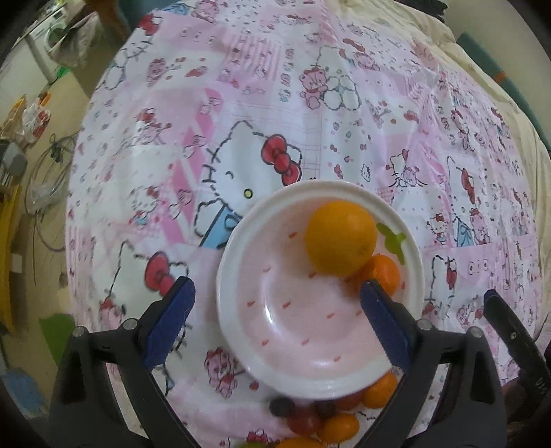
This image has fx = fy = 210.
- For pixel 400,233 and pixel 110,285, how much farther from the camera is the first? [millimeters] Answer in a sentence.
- Along the optical axis, pixel 400,233 lies beyond pixel 110,285 by 55mm.
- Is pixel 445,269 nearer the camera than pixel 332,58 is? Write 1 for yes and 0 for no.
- 1
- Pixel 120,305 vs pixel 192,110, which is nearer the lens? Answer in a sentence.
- Comparing pixel 120,305 and pixel 192,110, the smaller distance from the camera belongs to pixel 120,305.
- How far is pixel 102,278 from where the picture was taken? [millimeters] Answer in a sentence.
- The range from the camera to pixel 102,278 is 136mm.
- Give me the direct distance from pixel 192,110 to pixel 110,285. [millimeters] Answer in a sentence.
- The distance from pixel 192,110 to pixel 110,285 is 187mm.
